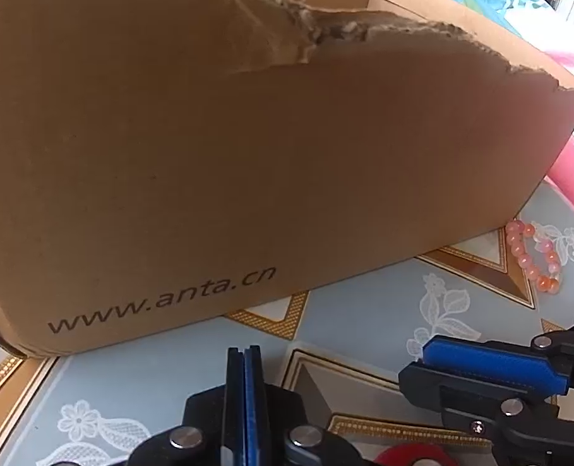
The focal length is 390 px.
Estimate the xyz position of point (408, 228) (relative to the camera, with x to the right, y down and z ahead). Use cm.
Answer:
(5.3, -0.2, 16.3)

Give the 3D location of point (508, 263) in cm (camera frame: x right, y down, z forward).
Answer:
(14.1, 1.6, 21.8)

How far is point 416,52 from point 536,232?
0.723 ft

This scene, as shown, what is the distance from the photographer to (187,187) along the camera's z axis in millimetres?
86

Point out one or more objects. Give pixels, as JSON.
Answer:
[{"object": "bracelet", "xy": [535, 256]}]

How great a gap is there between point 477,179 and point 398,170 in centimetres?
6.4

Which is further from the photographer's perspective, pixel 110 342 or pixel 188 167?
pixel 110 342

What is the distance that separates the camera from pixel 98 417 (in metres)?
0.102

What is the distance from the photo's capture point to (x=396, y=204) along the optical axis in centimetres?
14.1

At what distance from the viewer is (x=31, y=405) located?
96 mm

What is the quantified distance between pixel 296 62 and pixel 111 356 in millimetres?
108

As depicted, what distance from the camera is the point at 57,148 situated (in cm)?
6.1

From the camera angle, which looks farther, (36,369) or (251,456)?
(36,369)

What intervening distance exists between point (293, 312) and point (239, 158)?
0.269 ft

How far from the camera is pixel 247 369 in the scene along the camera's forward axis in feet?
0.354

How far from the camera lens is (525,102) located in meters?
0.131

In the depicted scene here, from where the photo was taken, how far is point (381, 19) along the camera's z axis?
7.6 centimetres

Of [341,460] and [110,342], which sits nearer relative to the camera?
[341,460]
